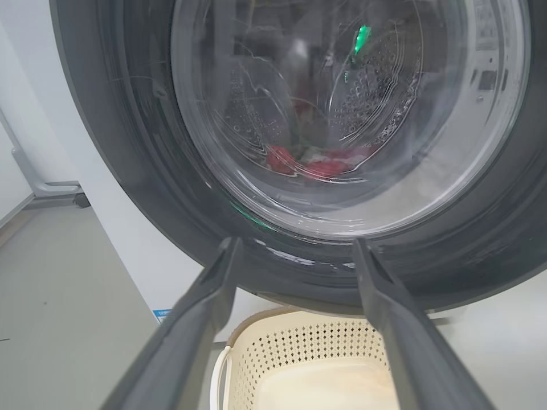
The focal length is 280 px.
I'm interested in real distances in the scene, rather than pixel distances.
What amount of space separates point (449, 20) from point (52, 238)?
1073mm

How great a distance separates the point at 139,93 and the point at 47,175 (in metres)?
0.925

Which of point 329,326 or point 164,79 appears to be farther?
point 329,326

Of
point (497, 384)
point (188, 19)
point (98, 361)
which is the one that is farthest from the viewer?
point (98, 361)

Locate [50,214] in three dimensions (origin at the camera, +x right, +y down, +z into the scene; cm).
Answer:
(-74.0, 3.3, 98.4)

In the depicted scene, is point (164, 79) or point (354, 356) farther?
point (354, 356)

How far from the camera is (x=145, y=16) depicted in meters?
0.241

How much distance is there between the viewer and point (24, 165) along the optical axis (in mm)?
920

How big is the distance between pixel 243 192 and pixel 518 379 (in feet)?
1.768

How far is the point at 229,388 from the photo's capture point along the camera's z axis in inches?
14.72

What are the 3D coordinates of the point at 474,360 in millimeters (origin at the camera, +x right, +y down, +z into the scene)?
(347, 271, 447)

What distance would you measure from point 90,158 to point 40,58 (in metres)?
0.100

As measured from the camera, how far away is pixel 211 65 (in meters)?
0.290

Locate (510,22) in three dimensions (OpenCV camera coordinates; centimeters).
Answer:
(23.1, -17.9, 23.8)

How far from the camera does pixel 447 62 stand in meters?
0.269

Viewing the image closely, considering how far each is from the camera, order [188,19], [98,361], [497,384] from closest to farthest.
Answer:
[188,19] < [497,384] < [98,361]

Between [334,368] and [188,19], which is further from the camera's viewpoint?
[334,368]

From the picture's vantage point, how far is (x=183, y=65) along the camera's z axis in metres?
0.278

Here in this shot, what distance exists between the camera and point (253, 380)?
44.1 cm

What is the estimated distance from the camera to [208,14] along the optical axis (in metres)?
0.260

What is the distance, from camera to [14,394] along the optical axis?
0.502 metres

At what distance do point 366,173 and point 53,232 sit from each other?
967mm

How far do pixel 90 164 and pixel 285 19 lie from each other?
25.9 cm
